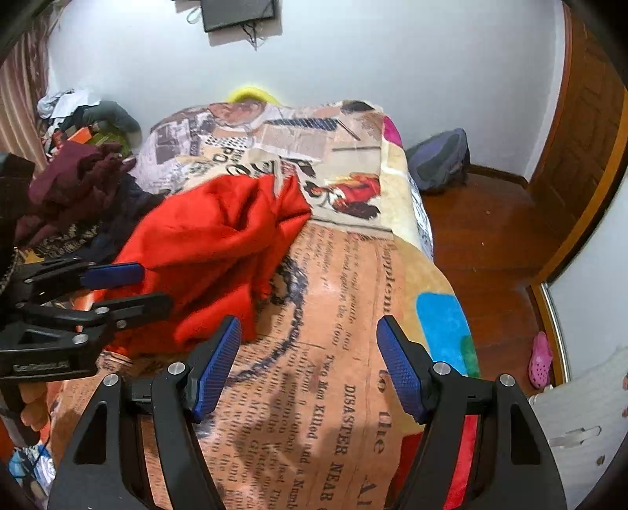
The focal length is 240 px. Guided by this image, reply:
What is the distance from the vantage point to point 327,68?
95.3 centimetres

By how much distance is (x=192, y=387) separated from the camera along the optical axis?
0.210ft

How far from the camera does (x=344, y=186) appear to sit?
47.8 centimetres

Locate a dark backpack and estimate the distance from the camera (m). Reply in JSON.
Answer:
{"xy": [440, 157], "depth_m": 1.037}

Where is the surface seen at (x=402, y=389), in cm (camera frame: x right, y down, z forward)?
(3.6, 5.0, 7.7)

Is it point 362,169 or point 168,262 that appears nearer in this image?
point 168,262

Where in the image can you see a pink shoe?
(540, 359)

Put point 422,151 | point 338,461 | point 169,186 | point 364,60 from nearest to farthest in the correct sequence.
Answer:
point 338,461, point 169,186, point 364,60, point 422,151

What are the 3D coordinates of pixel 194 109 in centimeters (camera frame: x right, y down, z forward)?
(-35.1, -46.5, 58.1)

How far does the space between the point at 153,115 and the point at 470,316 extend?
1.999 metres

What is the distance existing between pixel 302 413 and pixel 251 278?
4.51 inches

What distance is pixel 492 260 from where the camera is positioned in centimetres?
88.0

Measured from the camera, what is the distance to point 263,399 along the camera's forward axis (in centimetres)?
15.3

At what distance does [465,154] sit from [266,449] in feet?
4.712

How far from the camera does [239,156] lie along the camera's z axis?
1.730ft

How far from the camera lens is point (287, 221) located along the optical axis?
0.277 metres

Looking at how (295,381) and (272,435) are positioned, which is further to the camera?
(295,381)

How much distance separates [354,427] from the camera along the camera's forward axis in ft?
0.482

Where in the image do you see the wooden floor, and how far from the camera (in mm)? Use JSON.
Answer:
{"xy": [487, 235], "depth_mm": 976}

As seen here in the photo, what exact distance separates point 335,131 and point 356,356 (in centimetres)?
55.2
